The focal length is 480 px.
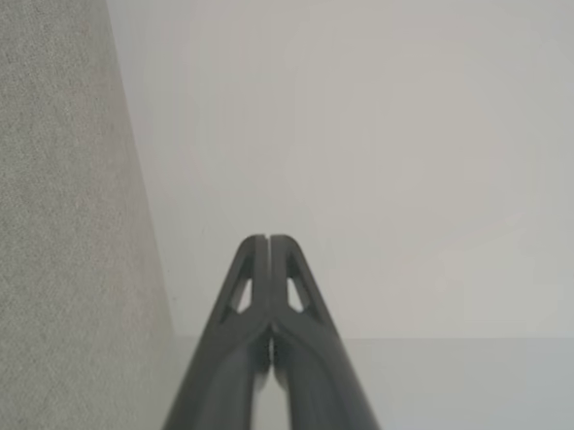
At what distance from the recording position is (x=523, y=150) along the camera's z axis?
547mm

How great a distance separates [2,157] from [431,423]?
32.67 inches

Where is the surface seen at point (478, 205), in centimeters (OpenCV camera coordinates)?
(23.6, -1.3, 59.7)

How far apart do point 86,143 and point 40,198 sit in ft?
0.23

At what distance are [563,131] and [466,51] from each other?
5.73 inches

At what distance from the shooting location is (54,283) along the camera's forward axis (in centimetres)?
26.1

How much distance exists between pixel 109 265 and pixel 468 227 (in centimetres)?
45.3

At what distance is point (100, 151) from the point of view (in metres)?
0.33

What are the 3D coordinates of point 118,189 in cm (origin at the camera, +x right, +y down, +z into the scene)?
(-13.1, -2.0, 36.6)

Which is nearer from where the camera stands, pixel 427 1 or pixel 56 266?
pixel 56 266

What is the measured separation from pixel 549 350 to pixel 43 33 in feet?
2.60

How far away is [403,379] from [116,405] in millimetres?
566

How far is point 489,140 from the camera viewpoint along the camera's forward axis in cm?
54.9

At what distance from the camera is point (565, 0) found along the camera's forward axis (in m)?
0.45

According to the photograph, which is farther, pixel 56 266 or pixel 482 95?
pixel 482 95

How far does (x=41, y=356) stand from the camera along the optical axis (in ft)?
0.81

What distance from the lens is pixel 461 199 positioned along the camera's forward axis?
0.60m

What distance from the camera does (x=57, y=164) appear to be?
0.26 meters

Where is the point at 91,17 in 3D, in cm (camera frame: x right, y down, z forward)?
(-13.3, -13.4, 30.9)

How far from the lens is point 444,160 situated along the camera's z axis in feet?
1.88
